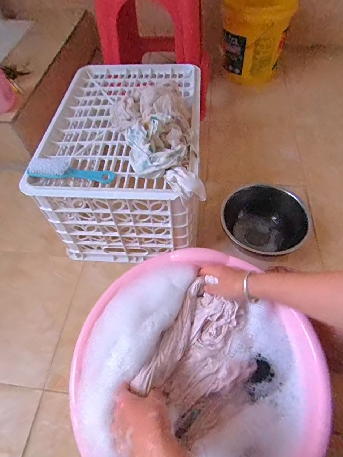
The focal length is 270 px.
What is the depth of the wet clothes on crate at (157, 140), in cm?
51.3
